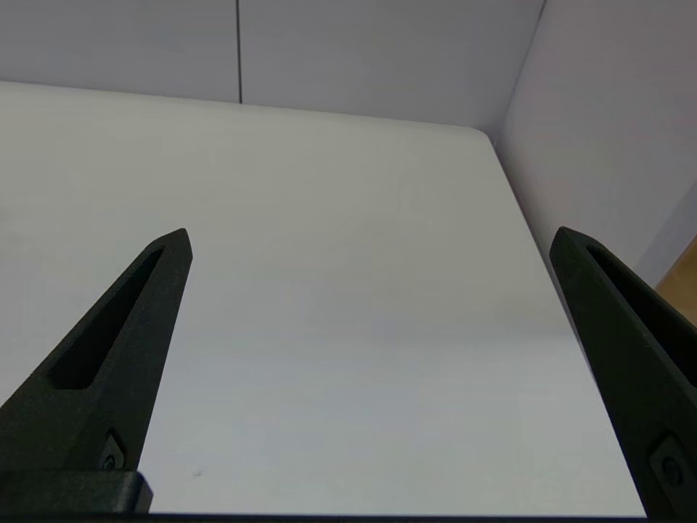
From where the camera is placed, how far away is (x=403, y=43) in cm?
62.3

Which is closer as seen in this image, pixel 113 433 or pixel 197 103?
pixel 113 433

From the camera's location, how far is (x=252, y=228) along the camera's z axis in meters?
0.47

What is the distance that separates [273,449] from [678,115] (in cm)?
35.0

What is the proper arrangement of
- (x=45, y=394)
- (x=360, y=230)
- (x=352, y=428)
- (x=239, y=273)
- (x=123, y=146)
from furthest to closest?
1. (x=123, y=146)
2. (x=360, y=230)
3. (x=239, y=273)
4. (x=352, y=428)
5. (x=45, y=394)

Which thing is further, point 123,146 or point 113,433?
point 123,146

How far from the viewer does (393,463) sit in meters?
0.30

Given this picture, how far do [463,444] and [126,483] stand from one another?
29.4 cm

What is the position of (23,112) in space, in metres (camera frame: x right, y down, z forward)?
(-0.426, -0.194, 0.591)

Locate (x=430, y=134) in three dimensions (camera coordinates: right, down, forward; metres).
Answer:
(0.116, -0.180, 0.671)

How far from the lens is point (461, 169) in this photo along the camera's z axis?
1.985ft

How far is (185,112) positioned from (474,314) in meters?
0.48

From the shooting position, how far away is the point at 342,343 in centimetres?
37.0

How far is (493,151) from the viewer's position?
25.71 inches

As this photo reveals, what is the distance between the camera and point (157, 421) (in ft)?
0.99

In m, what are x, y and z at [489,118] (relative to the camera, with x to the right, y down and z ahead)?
(0.204, -0.207, 0.691)

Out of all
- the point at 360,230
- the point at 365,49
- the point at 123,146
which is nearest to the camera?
the point at 360,230

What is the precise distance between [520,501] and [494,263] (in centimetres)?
23.2

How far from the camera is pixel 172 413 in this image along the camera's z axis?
30.6 centimetres

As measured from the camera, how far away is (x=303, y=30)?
2.003ft

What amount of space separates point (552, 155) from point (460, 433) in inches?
13.21

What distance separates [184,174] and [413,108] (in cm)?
34.3

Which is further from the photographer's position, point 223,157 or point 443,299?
point 223,157
